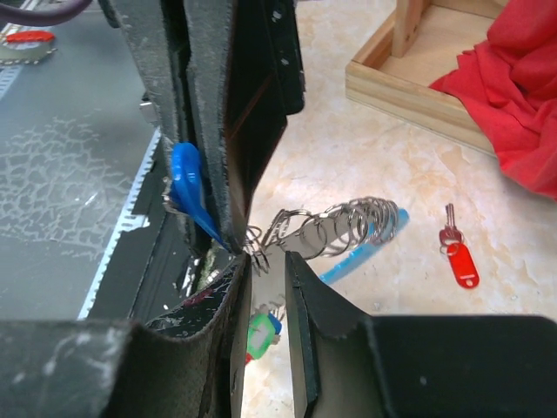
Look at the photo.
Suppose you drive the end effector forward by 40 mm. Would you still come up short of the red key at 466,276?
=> Yes.
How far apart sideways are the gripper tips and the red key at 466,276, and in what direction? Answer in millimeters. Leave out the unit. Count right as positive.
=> 196
